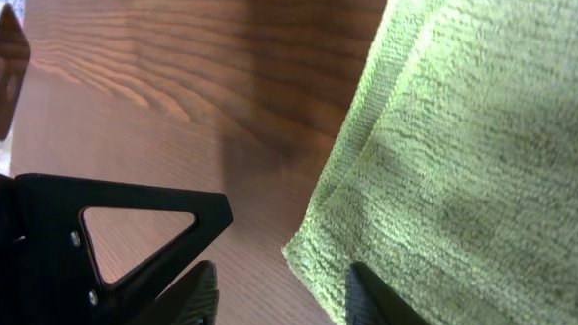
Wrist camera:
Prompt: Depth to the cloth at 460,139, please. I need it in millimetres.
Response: 117 millimetres

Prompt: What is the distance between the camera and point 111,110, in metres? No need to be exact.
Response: 0.31 metres

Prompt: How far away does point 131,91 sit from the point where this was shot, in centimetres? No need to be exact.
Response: 29 centimetres

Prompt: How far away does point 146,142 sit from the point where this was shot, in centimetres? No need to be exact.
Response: 27 centimetres

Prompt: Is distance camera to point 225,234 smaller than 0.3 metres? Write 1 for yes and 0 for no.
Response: 1

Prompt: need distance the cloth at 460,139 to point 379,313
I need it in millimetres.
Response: 78 millimetres

